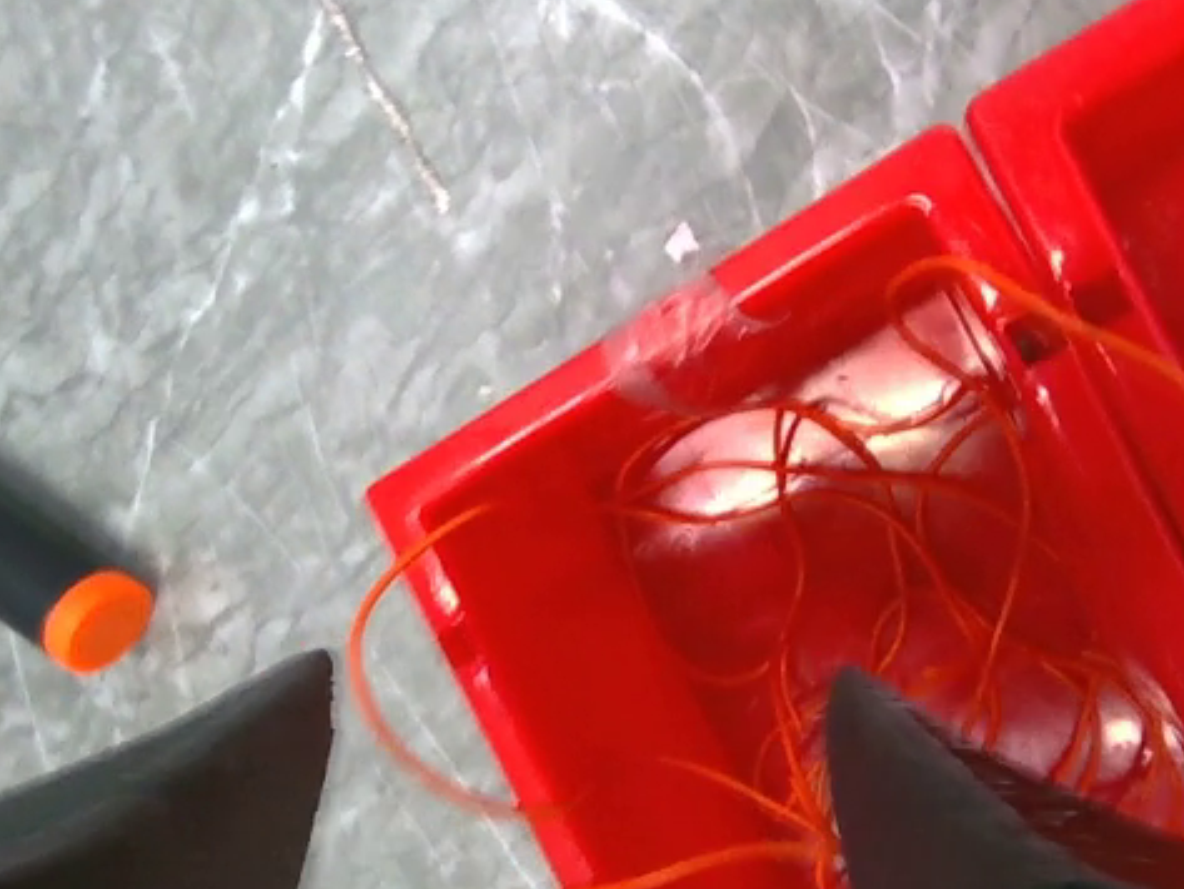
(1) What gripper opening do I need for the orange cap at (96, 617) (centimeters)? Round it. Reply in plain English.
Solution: Side to side, the width of the orange cap at (96, 617) is about 3 centimeters.
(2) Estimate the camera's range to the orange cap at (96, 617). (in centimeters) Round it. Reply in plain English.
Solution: The orange cap at (96, 617) has a depth from the camera of 29 centimeters.
